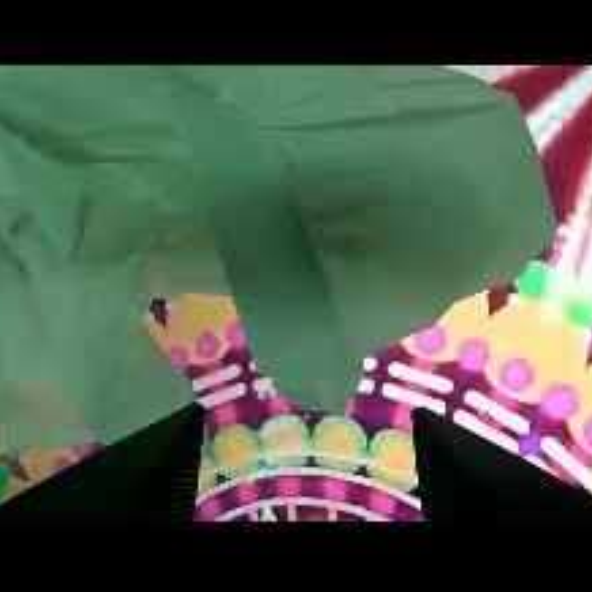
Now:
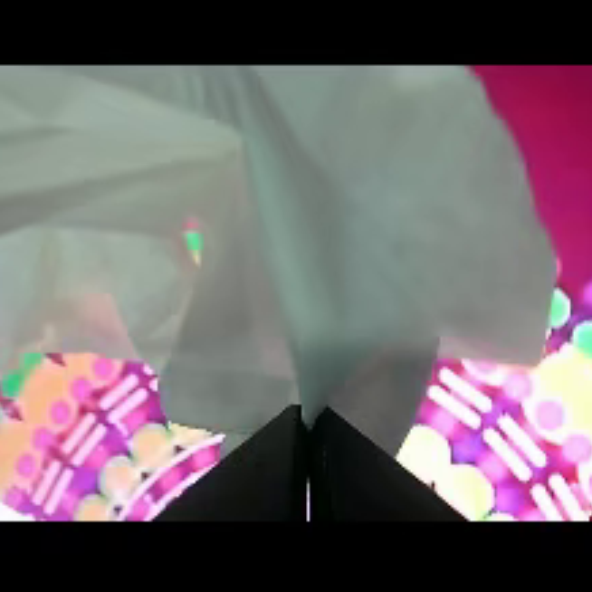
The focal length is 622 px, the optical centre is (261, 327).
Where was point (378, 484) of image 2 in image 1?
on the gripper
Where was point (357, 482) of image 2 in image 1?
on the gripper
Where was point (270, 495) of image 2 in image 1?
on the gripper
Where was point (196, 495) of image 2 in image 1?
on the gripper
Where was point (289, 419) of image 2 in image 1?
on the gripper
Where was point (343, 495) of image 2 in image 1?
on the gripper
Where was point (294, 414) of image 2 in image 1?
on the gripper
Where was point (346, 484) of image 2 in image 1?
on the gripper
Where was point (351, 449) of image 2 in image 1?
on the gripper
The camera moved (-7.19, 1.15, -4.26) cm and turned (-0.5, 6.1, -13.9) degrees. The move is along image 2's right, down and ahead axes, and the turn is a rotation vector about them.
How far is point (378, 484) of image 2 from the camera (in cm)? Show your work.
Match in image 1: it moves with the camera, so can't triangulate
Depth ≈ 11.3 cm
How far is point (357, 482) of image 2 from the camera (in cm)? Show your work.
Match in image 1: it moves with the camera, so can't triangulate
Depth ≈ 11.5 cm
